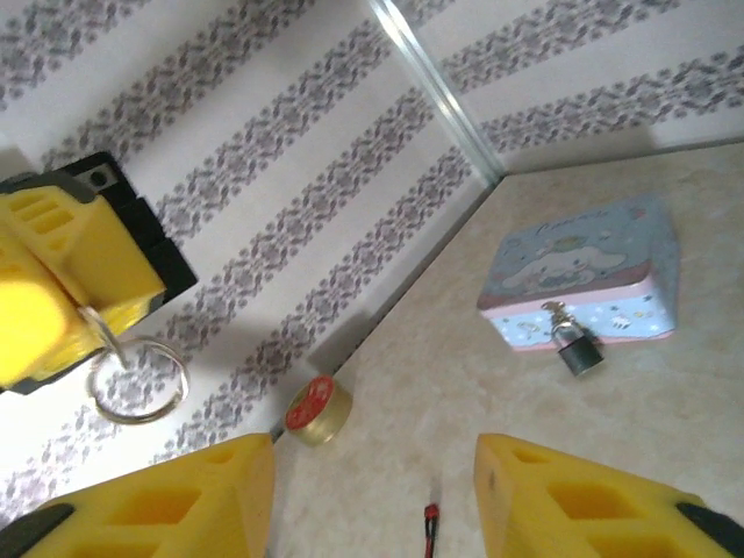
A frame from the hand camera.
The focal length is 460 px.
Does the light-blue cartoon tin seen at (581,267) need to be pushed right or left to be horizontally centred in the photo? left
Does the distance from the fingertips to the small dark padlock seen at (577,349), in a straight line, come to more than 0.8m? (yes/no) no
